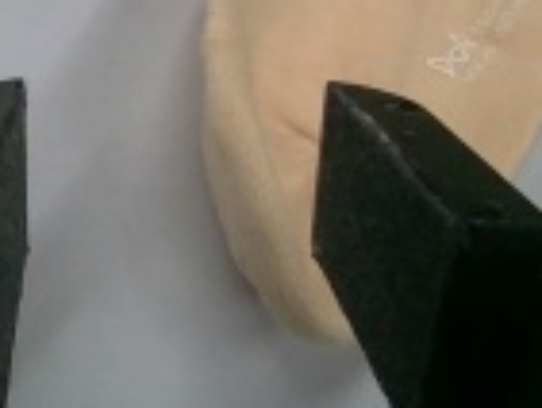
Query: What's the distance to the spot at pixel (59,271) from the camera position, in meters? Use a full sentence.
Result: In this image, the depth of the spot at pixel (59,271) is roughly 0.132 m.
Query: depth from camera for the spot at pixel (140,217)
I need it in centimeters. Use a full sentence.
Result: The spot at pixel (140,217) appears at a camera distance of 14.1 cm.
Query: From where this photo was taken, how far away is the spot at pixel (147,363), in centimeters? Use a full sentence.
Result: Looking through the camera, the spot at pixel (147,363) is about 13.3 cm away.
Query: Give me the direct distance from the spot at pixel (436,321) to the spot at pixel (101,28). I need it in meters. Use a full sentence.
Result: The estimated distance from the spot at pixel (101,28) to the spot at pixel (436,321) is 0.094 m.
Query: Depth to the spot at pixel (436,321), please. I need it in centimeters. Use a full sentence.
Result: From the viewpoint of this photo, the spot at pixel (436,321) is 8.0 cm away.
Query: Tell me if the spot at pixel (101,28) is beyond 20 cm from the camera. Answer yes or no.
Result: No
